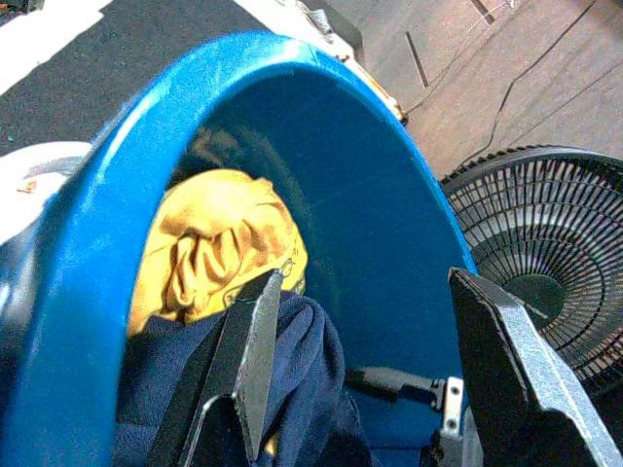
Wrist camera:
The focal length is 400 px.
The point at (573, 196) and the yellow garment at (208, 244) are 35 centimetres apart.
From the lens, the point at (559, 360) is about 7 centimetres away.
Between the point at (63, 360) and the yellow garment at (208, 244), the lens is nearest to the point at (63, 360).
